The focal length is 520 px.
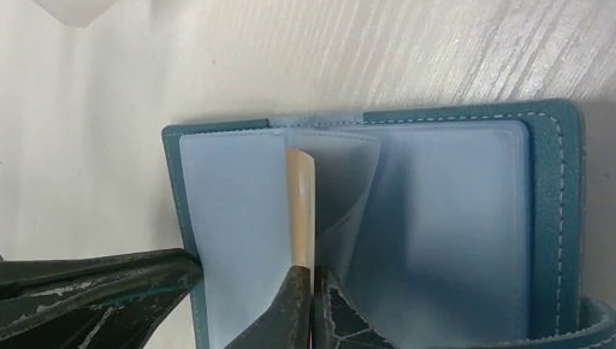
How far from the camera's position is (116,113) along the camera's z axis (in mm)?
246

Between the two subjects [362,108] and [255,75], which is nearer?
[362,108]

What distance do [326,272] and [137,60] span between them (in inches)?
5.63

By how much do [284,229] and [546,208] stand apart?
0.286ft

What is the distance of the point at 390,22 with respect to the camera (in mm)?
144

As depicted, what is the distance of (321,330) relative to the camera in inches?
3.71

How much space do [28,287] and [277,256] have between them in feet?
0.282

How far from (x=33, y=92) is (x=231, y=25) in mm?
174

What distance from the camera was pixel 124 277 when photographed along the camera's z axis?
0.619 ft

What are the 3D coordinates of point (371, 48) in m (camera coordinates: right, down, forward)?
(0.018, -0.035, 0.149)

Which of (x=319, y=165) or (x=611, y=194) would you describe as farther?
(x=319, y=165)

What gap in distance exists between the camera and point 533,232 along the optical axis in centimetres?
12.1

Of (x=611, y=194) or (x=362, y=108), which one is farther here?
(x=362, y=108)

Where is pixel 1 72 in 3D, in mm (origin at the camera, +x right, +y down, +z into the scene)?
(-189, -62, 329)

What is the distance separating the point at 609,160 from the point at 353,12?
0.258 feet

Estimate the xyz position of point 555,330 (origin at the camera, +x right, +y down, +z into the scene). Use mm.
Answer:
(59, 37, 119)

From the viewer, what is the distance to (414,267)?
142 mm

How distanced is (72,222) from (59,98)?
0.225 feet

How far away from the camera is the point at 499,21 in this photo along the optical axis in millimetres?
125

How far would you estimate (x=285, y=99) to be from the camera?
0.568 ft

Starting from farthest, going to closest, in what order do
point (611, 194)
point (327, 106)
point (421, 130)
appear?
point (327, 106) > point (421, 130) > point (611, 194)

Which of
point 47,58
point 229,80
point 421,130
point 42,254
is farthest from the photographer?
point 42,254

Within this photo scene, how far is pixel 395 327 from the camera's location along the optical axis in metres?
0.151
